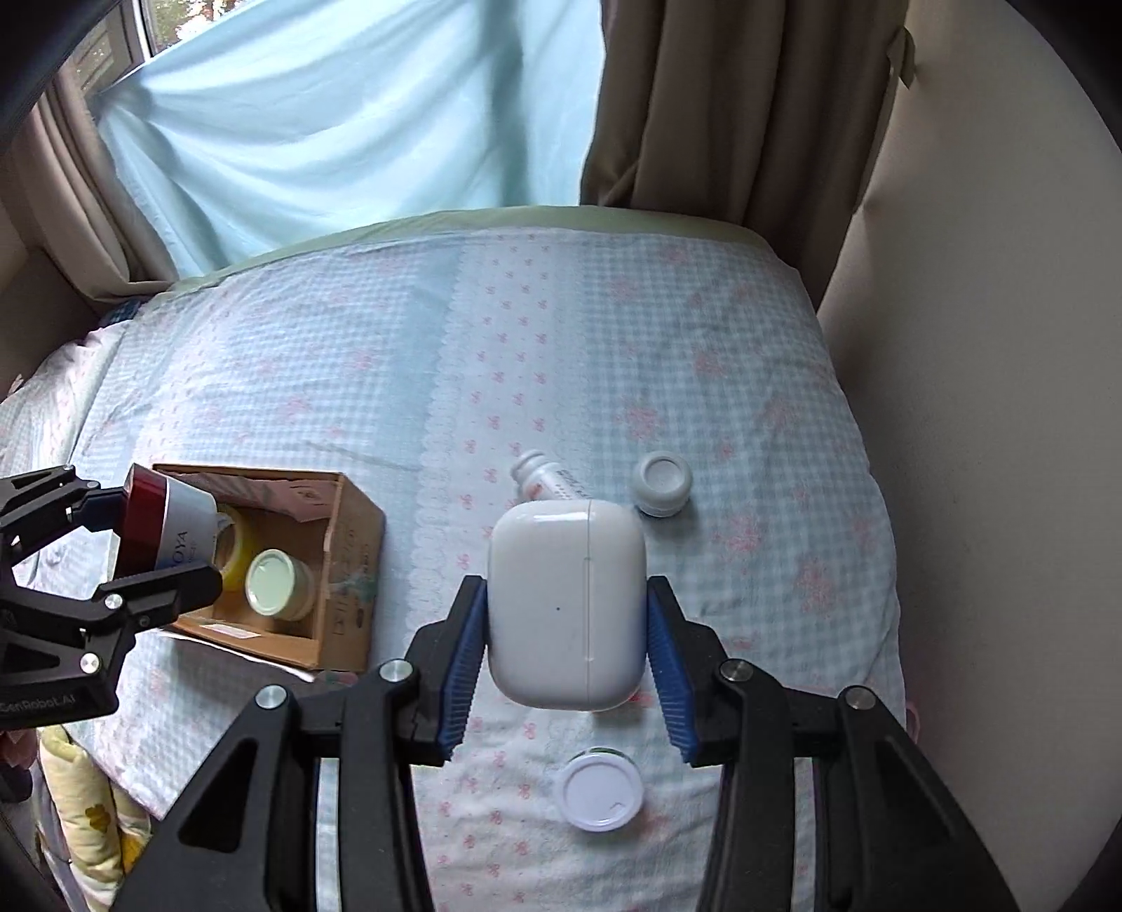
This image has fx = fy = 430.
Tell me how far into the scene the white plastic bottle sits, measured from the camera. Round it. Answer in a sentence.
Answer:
From the lens, the white plastic bottle is about 38 centimeters away.
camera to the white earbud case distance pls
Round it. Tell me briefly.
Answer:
The depth of the white earbud case is 10 centimeters.
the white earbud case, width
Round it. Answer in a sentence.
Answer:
Side to side, the width of the white earbud case is about 4 centimeters.
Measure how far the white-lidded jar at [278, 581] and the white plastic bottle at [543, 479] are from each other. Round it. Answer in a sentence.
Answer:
The segment joining the white-lidded jar at [278, 581] and the white plastic bottle at [543, 479] has a length of 28 centimeters.
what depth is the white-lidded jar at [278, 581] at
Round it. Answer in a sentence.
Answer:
In camera coordinates, the white-lidded jar at [278, 581] has a depth of 35 centimeters.
